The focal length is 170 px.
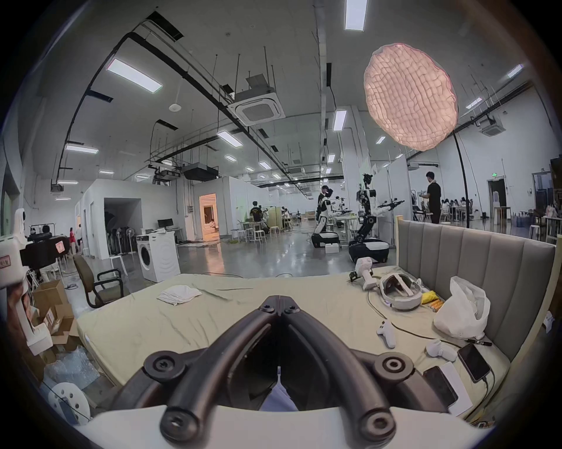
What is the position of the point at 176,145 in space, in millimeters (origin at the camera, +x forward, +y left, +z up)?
(6539, 5126, 3926)

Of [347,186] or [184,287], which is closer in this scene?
[184,287]

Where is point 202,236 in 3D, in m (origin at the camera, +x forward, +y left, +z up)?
(7.508, 3.794, -0.577)

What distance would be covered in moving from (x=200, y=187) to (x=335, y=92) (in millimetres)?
7288

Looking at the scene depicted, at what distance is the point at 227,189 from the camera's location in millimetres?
7434

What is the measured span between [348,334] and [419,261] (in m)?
0.645

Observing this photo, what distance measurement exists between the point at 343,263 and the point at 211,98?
4328 millimetres

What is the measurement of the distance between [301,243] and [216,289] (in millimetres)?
4264

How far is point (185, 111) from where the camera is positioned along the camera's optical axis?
464.7 cm

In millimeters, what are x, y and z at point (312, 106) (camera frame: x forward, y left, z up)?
(5448, -1258, 4698)

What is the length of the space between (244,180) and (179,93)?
5.142 metres

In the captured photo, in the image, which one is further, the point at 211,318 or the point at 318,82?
the point at 318,82

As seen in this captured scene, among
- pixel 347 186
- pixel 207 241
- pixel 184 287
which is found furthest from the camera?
pixel 207 241

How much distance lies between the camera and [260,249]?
16.213 ft

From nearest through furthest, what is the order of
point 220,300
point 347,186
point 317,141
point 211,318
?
point 211,318
point 220,300
point 347,186
point 317,141

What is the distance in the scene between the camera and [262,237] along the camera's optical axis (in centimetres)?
667.5

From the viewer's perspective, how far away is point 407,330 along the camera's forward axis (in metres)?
0.427

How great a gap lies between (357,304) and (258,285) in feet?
2.191

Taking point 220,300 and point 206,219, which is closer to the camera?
point 220,300

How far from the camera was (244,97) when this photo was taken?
268.5 cm

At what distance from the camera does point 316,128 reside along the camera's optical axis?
23.000 ft

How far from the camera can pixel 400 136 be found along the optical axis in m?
1.015

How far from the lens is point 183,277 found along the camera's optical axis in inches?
52.53
